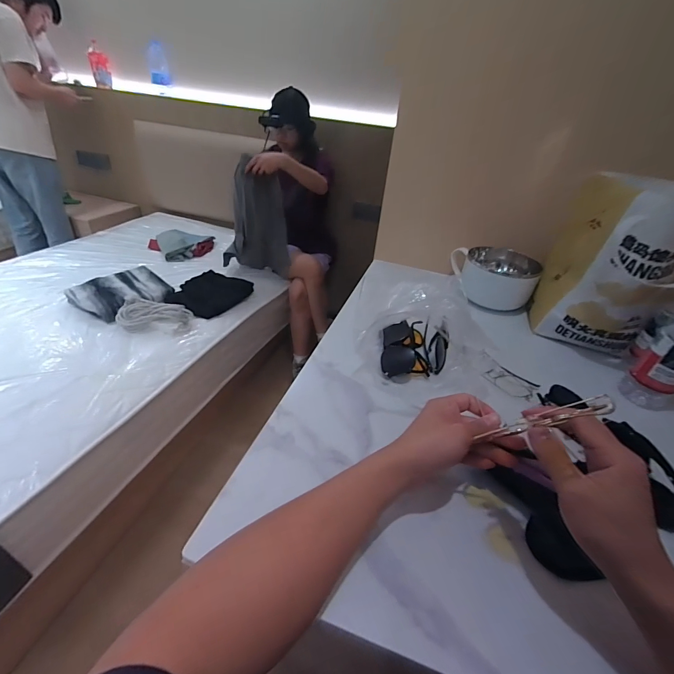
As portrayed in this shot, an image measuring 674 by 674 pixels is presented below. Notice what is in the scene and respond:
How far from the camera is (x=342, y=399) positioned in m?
0.508

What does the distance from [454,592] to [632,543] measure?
0.148m

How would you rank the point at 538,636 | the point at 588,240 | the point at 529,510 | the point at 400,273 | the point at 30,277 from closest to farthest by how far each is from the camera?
the point at 538,636 < the point at 529,510 < the point at 588,240 < the point at 400,273 < the point at 30,277

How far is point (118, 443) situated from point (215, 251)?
1.172m

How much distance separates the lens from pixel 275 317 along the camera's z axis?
1700 mm

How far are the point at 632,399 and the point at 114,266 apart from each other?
184.1cm

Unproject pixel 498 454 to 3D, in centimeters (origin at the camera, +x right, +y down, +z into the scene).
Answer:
(18.0, 13.1, 39.0)

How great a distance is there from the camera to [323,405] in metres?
0.496

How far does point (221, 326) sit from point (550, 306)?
112.7 centimetres

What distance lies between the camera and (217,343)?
4.474 ft

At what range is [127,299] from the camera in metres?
1.282

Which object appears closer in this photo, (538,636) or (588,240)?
(538,636)

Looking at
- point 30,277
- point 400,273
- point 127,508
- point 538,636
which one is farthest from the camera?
point 30,277

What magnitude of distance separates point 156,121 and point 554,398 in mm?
2545

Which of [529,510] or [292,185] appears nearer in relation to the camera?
[529,510]

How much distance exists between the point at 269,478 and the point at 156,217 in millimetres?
2532

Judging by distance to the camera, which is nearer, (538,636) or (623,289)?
(538,636)

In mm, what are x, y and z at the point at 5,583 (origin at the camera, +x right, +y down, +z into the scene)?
(-735, 545, 775)

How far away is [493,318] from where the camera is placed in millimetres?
784

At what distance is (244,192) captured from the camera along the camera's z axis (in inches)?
55.58

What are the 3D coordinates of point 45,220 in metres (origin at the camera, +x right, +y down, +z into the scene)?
(-1.708, -0.684, 2.054)

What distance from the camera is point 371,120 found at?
1514 millimetres

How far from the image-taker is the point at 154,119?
2111 mm
